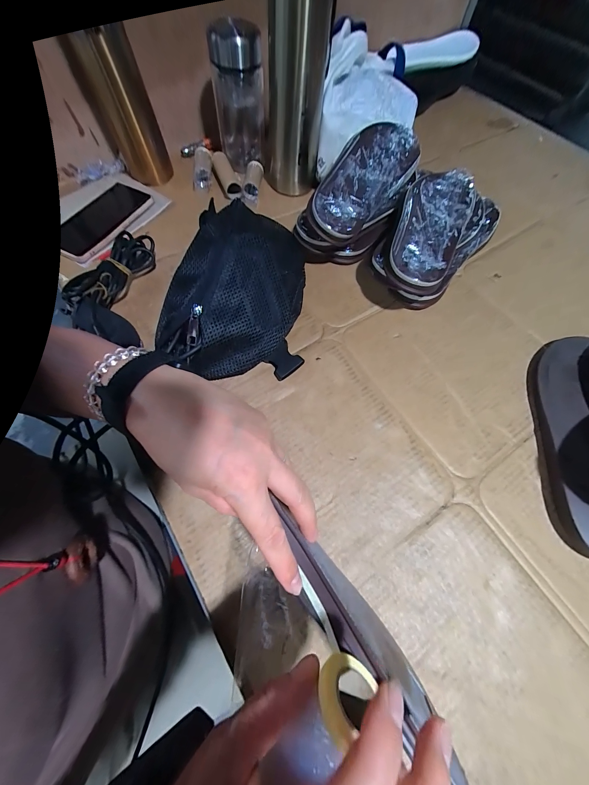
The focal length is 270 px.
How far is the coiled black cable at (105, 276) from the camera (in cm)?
36.8
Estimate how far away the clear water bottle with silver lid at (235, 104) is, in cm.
45.5
